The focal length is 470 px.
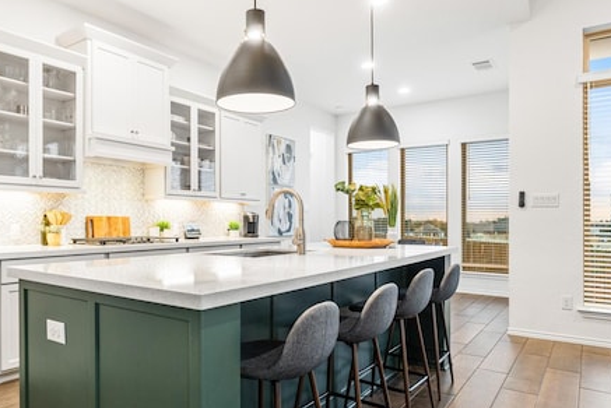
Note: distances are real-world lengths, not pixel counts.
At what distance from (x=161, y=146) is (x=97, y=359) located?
10.5ft

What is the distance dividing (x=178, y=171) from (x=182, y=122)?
1.78 feet

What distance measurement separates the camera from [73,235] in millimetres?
4023

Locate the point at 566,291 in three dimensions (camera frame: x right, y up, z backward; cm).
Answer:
(235, -80, -455)

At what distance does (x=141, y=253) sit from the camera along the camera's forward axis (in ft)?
12.9

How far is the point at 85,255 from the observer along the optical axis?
3.40 metres

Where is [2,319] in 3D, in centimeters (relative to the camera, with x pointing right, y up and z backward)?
(-202, -77, -286)

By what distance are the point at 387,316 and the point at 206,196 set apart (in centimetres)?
344

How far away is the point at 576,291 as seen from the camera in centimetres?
451

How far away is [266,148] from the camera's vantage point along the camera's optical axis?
22.3ft

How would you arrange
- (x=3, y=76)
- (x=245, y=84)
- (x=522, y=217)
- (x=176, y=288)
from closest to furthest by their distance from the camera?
(x=176, y=288) → (x=245, y=84) → (x=3, y=76) → (x=522, y=217)

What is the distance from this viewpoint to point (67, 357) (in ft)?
5.41

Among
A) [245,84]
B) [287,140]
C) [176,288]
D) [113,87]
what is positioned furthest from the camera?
[287,140]

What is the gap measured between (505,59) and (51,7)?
5121 mm

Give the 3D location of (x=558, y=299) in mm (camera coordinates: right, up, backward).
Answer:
(2295, -887, -4575)

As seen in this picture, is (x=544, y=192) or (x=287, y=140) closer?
(x=544, y=192)

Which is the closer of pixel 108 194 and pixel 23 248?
pixel 23 248

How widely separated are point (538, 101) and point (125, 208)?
4.11 meters

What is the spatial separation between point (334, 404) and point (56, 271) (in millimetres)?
1681

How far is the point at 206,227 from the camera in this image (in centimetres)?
563

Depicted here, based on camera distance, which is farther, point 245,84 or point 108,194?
point 108,194

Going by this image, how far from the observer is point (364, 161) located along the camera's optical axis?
8468 millimetres

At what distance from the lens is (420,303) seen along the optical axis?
8.81 feet
